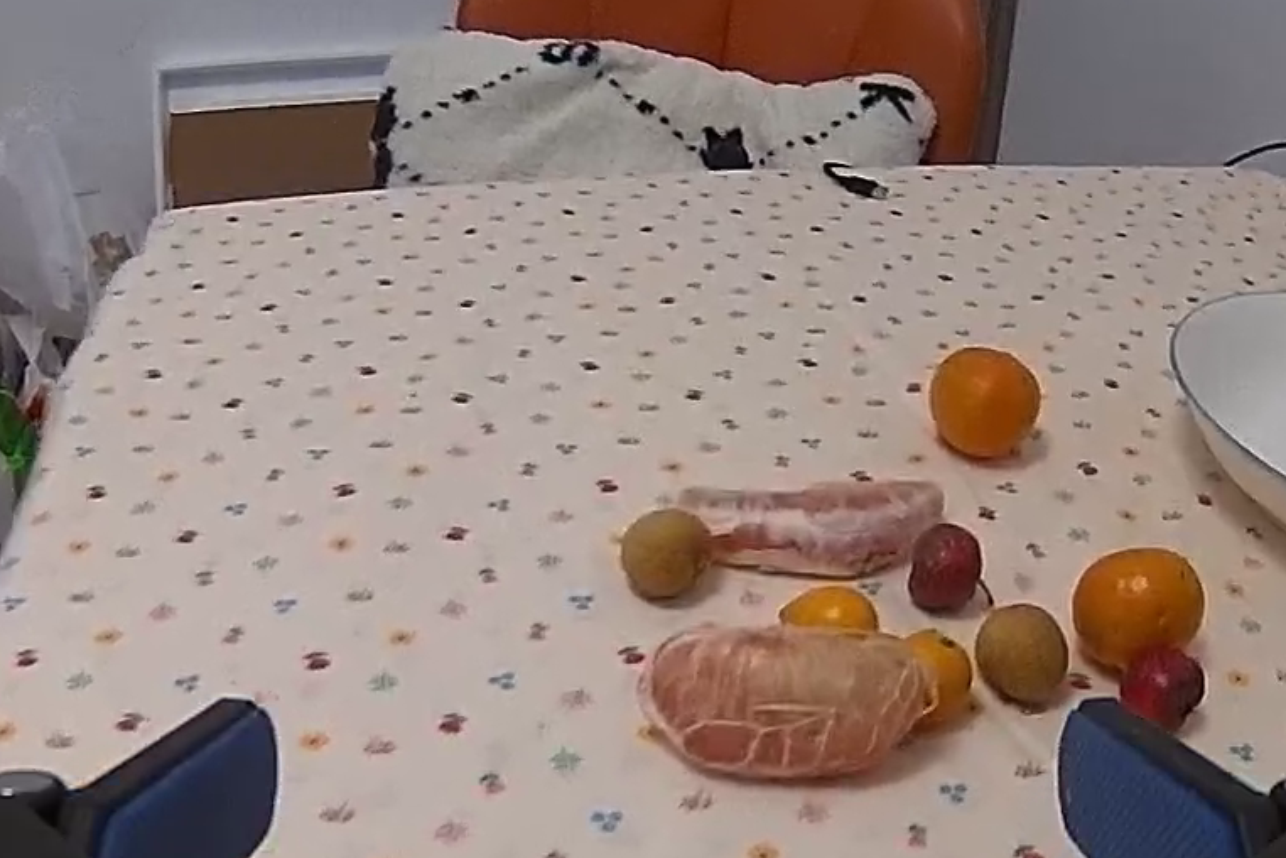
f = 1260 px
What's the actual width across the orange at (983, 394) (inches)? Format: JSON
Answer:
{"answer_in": 1.6}
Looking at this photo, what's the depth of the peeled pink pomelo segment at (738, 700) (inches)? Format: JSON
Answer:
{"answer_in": 12.0}
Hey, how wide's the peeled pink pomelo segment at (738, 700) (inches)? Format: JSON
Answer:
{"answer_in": 1.5}
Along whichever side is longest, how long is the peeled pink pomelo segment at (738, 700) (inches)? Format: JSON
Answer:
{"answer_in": 2.8}
